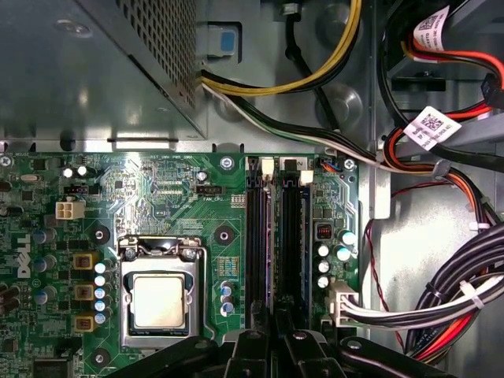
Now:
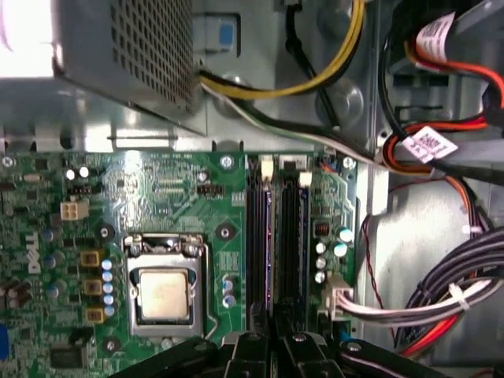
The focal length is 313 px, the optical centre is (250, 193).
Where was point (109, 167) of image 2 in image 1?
[107, 168]
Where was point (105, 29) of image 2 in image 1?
out of view
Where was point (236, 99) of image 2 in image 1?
[237, 98]
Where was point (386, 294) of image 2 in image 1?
[393, 303]
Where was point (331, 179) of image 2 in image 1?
[333, 182]
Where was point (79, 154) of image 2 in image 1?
[78, 155]
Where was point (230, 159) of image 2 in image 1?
[230, 160]
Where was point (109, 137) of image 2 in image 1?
[109, 139]
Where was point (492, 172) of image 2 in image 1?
[496, 157]
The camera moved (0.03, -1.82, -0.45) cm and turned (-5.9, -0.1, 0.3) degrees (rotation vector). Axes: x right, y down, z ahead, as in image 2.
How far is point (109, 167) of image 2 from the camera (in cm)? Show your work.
Same point in image 1: (107, 168)
Lens distortion: small
With the camera's turn undone = (107, 168) rotated by (5.9, 0.1, -0.3) degrees = (106, 136)
Parallax in y = 136 - 167 = -31 px
Pixels from centre = 136 - 193 = -57 px
Depth = (focal length · move down - pixels from centre · move ahead) / parallax = (313 · (-1.82) - (-57) · (-0.45)) / (-31) = (-569.66 - 25.65) / (-31) = -595.31 / (-31) = 19.2 cm
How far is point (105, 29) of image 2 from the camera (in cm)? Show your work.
Same point in image 1: out of view, so can't triangulate
Estimated depth ≈ 6.0 cm
